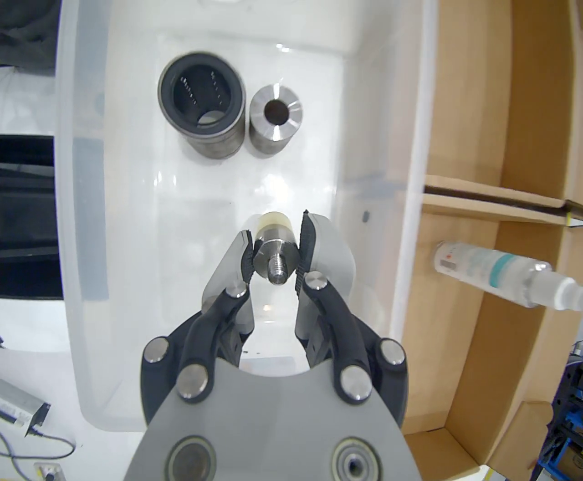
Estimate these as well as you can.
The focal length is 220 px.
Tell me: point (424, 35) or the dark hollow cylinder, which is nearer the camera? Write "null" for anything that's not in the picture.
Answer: point (424, 35)
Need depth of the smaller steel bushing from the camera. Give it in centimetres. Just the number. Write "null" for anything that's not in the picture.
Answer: 16.5
